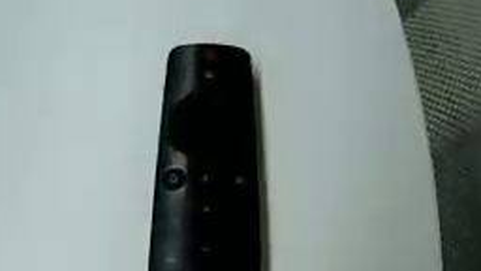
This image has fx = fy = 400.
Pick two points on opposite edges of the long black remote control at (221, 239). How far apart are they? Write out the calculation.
Real size ~ 3.5 cm
Edges: (153, 232), (260, 243)
Apparent size = sqrt((260 - 153)**2 + (243 - 232)**2) = 108 px
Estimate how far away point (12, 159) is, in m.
0.164
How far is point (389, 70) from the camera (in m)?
0.183
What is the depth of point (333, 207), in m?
0.150
